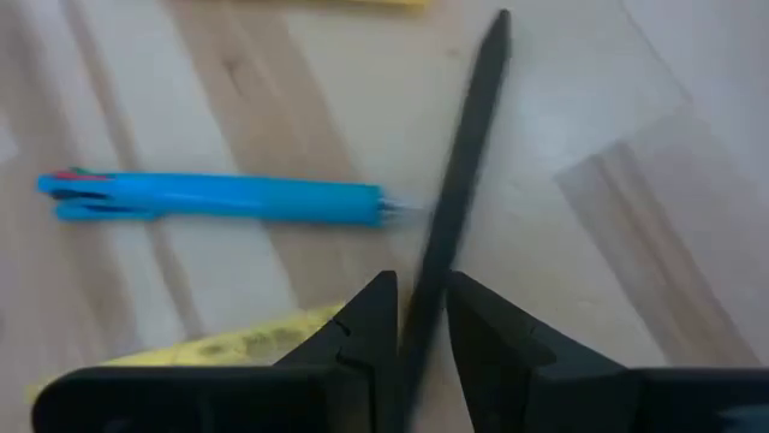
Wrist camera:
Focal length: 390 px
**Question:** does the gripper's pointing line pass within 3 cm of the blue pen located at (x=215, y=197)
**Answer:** No

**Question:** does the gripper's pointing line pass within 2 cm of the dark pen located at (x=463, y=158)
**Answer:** No

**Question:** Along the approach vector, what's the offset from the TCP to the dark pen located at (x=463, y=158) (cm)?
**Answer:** It's 2.5 cm.

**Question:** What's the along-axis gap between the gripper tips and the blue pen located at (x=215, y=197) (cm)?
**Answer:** 2.7 cm more.

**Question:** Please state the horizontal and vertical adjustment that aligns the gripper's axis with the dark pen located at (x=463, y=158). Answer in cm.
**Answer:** It's 1.3 cm right and 3.1 cm up.

